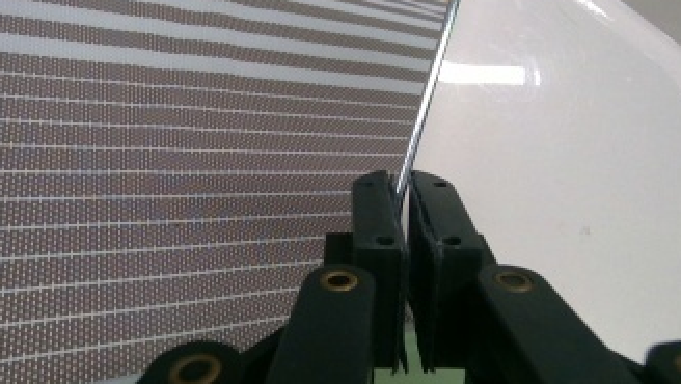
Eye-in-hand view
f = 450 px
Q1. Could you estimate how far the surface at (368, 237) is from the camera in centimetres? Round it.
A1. Roughly 8cm.

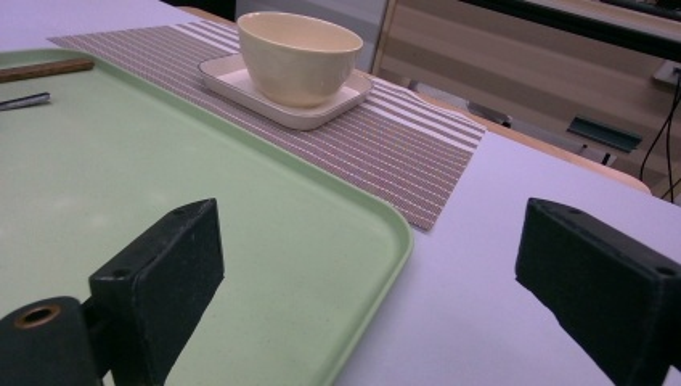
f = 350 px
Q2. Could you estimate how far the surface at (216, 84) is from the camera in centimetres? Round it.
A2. Roughly 34cm.

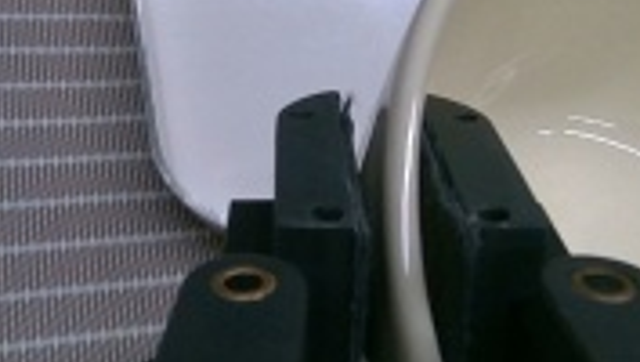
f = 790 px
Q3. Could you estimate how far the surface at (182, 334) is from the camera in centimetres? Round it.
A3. Roughly 6cm.

